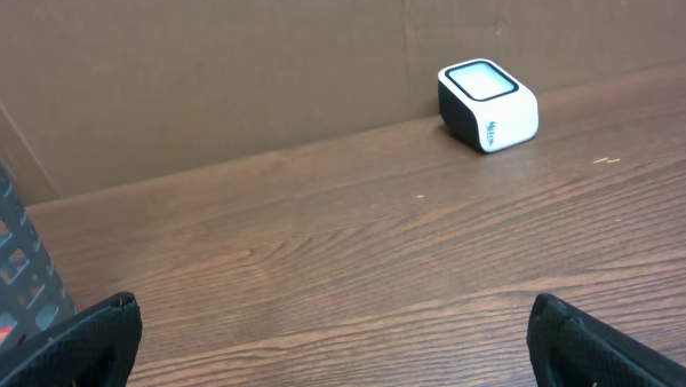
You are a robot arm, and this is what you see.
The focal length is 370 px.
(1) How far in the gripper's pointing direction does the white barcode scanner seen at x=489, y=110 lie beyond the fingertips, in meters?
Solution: 0.377 m.
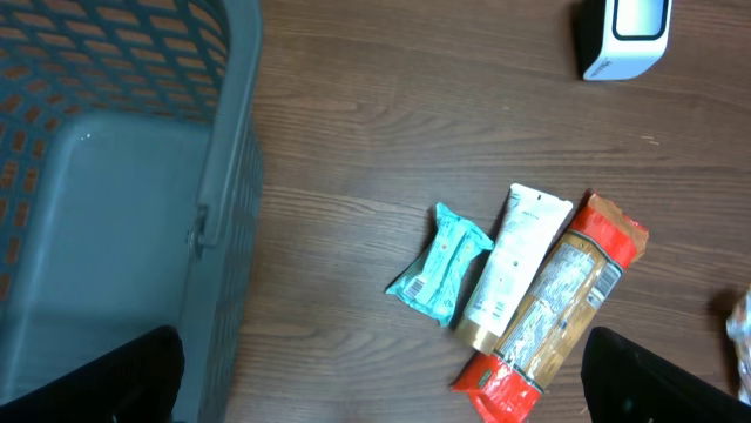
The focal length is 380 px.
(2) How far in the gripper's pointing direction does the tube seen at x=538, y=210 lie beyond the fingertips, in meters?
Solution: 0.350 m.
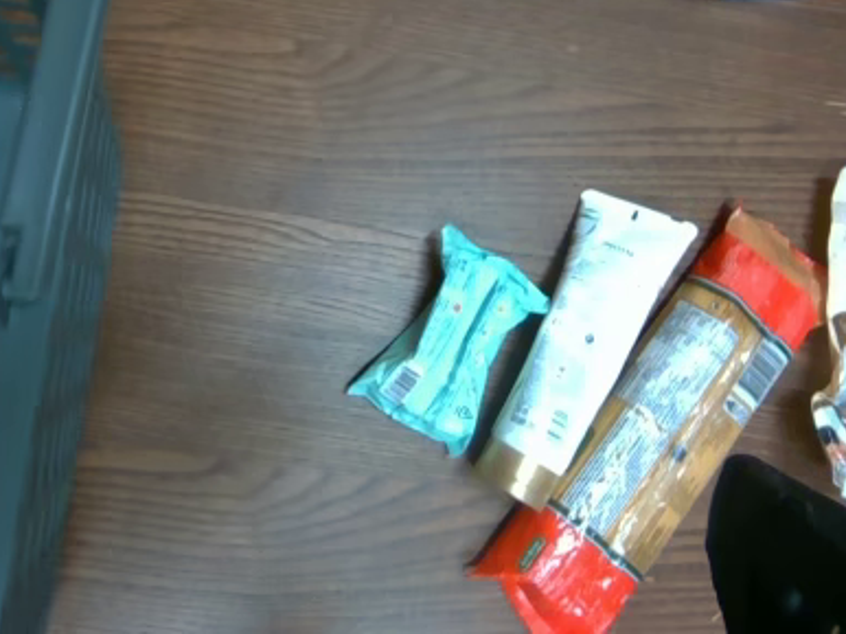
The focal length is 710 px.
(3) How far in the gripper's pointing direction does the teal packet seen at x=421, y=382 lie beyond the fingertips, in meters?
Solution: 0.285 m.
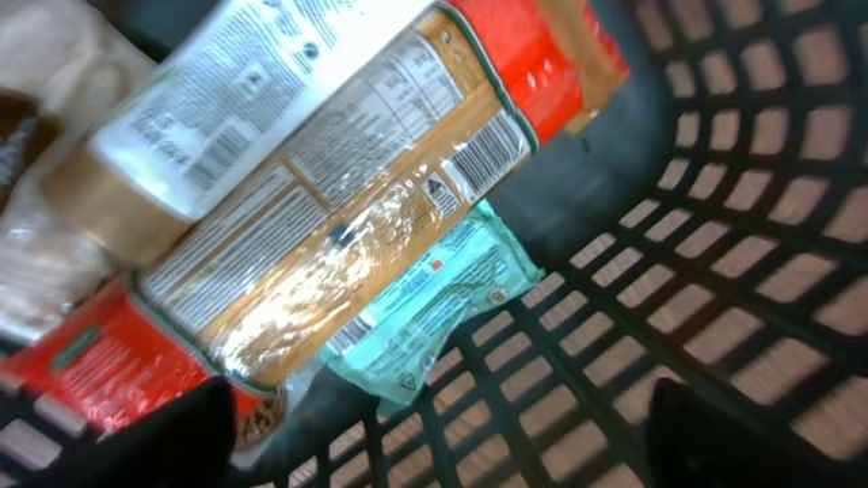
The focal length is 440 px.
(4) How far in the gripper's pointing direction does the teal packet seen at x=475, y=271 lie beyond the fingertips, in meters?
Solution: 0.141 m.
